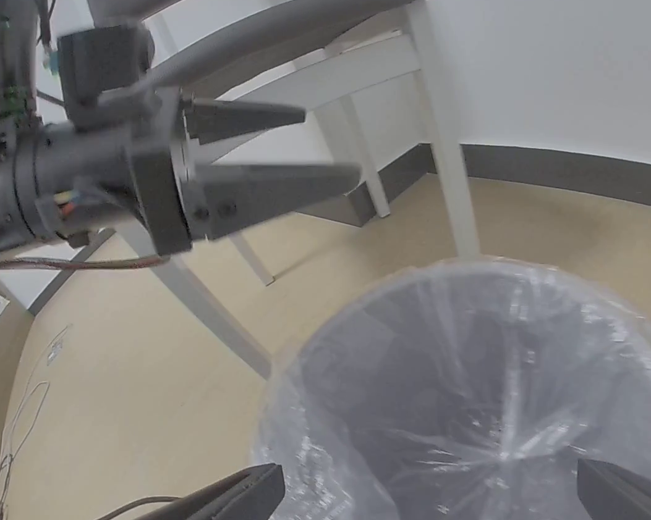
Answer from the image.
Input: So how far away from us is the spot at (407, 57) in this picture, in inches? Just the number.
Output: 11.6
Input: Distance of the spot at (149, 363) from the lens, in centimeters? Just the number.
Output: 78.9
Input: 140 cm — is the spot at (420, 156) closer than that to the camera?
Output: Yes
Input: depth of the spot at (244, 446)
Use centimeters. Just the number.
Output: 46.8
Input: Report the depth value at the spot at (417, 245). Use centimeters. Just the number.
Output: 65.6
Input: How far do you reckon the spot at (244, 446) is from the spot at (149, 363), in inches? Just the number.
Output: 18.0
